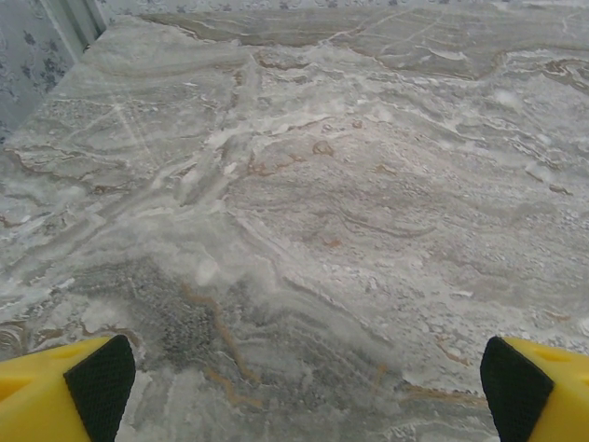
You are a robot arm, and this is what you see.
### Camera-wise, the surface at (279,373) or the surface at (204,106), which is closer?
surface at (279,373)

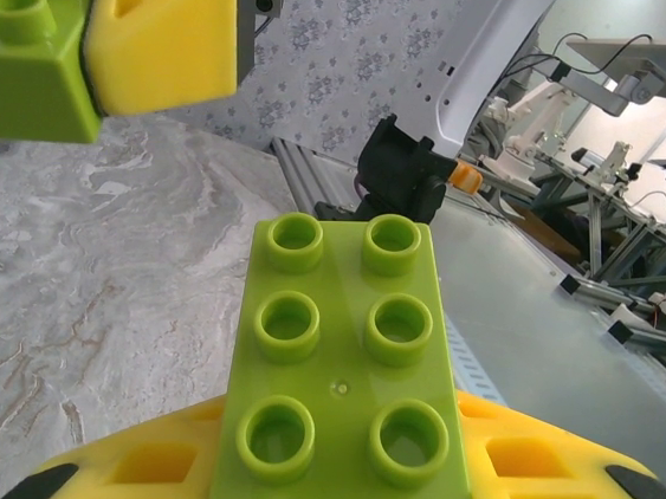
### Camera-wise, the surface at (392,325) or the surface at (179,257), which is closer?
surface at (392,325)

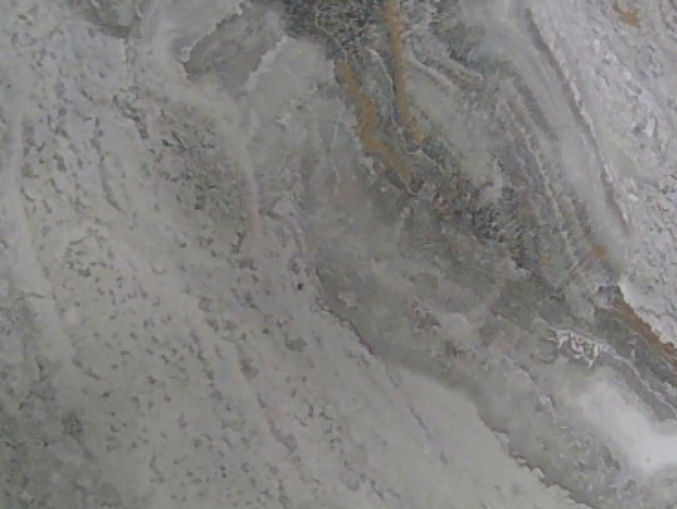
### Camera-wise, the surface at (334,465) or the surface at (474,236), which is closer?
surface at (334,465)

